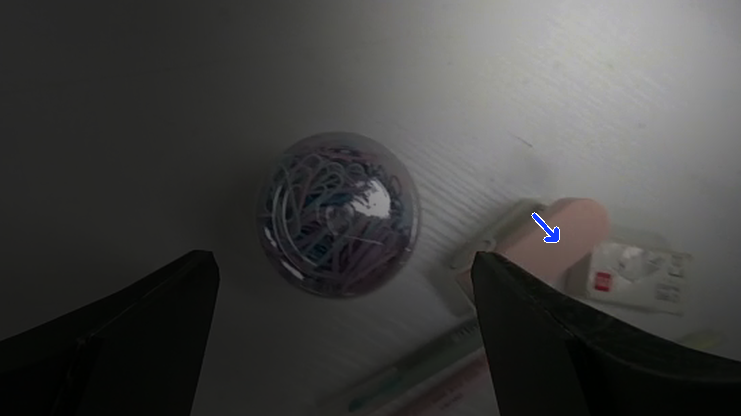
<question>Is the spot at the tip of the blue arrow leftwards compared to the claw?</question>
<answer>No</answer>
